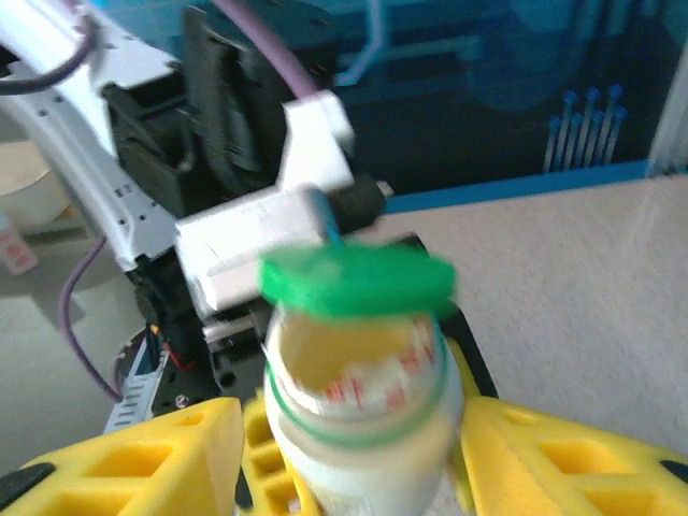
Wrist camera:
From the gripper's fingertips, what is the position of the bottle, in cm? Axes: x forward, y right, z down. (-1.0, 0.2, -0.9)
